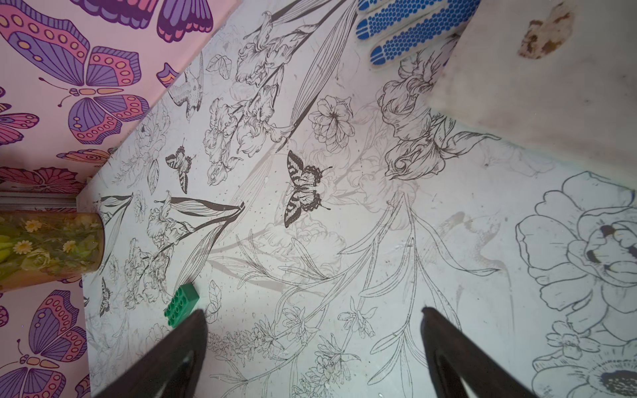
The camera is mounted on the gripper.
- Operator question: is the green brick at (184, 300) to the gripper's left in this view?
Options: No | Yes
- Yes
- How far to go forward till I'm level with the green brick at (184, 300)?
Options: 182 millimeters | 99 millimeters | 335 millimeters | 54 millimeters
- 182 millimeters
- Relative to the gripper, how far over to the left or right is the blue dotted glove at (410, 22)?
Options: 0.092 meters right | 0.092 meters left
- 0.092 meters right
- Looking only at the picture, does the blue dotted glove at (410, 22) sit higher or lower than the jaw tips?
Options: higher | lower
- higher
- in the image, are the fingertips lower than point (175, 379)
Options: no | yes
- no
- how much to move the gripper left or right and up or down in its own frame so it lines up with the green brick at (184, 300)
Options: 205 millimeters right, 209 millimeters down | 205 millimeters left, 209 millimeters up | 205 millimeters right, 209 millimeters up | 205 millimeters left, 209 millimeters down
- 205 millimeters left, 209 millimeters down
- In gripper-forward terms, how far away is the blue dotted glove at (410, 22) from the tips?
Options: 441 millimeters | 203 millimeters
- 203 millimeters
